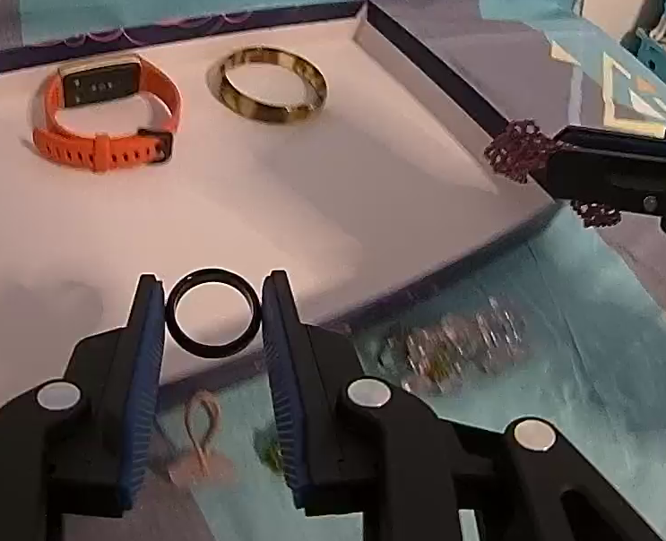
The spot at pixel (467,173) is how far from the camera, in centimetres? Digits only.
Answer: 29.7
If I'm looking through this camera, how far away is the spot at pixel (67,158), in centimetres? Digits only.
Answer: 21.4
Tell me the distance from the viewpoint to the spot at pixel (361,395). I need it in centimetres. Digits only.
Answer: 8.6
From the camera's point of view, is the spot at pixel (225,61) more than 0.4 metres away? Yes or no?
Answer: No.
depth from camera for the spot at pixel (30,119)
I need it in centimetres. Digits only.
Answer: 22.9
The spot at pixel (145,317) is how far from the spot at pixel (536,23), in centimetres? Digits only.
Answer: 49.4
